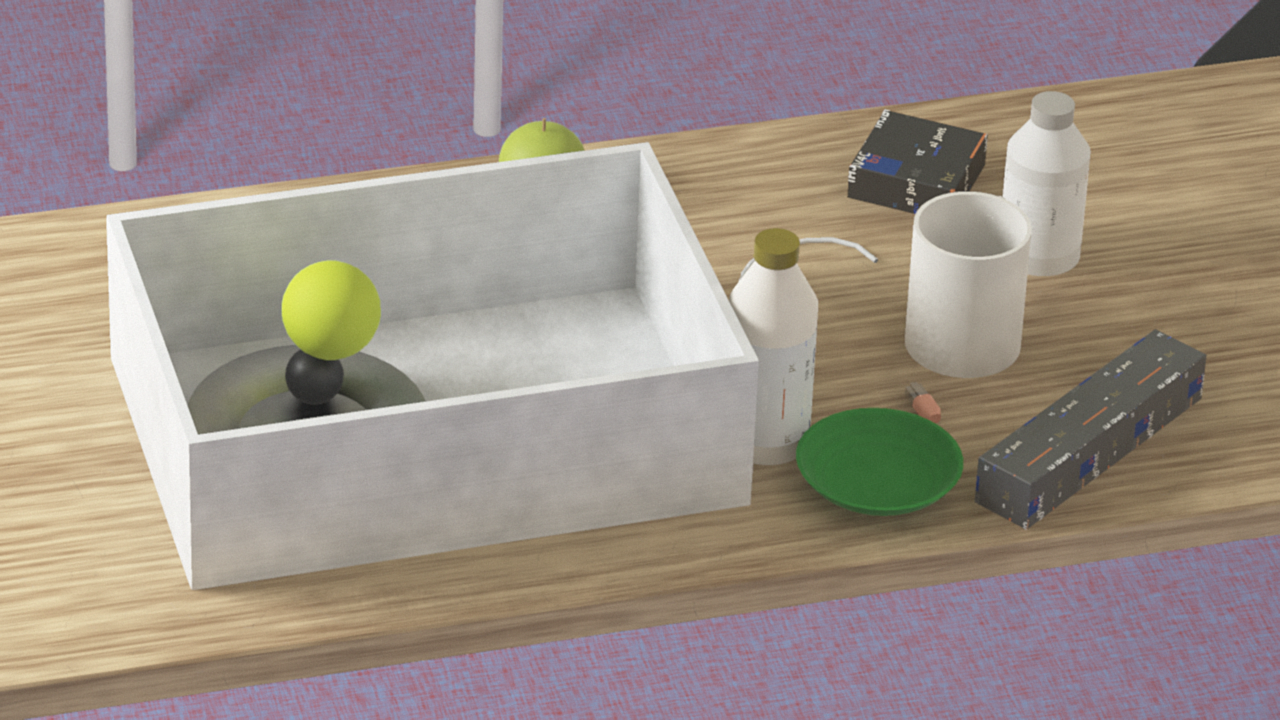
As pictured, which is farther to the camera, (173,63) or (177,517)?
(173,63)

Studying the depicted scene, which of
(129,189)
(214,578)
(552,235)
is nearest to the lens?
(214,578)

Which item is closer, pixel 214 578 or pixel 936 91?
pixel 214 578

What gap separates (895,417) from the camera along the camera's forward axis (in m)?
3.623

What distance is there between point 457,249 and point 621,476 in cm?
25.7

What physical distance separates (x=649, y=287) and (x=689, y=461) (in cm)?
22.3

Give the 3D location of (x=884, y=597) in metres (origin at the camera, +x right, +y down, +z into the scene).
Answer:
(0.227, 0.220, 4.967)

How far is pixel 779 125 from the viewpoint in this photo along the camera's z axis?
3939mm

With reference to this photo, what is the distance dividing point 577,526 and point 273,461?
8.84 inches

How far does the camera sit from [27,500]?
355.3 cm

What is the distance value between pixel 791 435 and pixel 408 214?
0.309m

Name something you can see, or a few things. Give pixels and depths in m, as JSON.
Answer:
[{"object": "box", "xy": [1089, 429], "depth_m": 3.589}, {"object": "ball", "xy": [331, 310], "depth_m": 3.569}]

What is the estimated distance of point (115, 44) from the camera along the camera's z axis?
5.391 m

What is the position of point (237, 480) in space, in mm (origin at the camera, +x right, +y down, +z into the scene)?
(-258, 77, 3440)

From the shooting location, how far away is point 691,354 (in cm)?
363.9

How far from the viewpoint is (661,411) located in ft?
11.500

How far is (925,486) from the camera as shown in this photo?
3589mm

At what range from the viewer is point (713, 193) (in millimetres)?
3866
